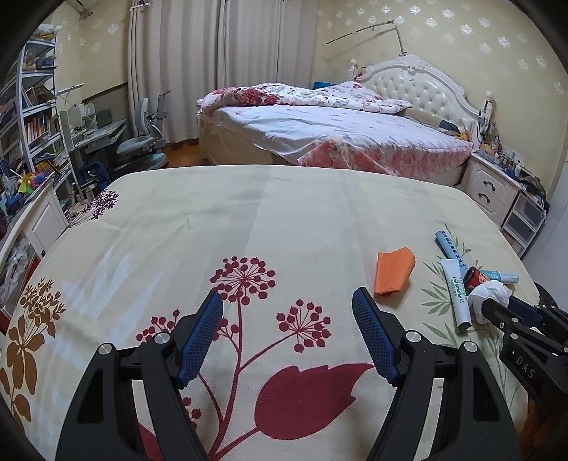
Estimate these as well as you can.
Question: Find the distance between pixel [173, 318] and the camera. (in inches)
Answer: 5.8 inches

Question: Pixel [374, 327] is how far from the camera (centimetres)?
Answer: 8.4 centimetres

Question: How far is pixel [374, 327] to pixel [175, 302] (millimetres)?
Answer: 152 millimetres

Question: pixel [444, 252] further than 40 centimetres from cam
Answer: no

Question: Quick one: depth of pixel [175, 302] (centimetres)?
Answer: 15.9 centimetres

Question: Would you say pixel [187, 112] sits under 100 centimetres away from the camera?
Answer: no

